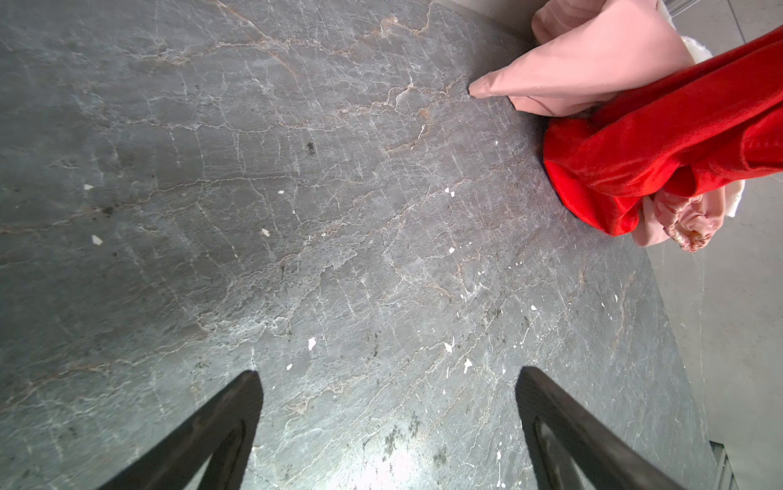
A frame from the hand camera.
Operator: If someone looks at a mirrored copy of this photo, which side, left or right, should they search for the pink garment at (610, 55)?
Robot: left
Operator: Hit the red fabric at (689, 133) from its left side, as seen in the image: would it move toward the picture's middle?
Robot: no
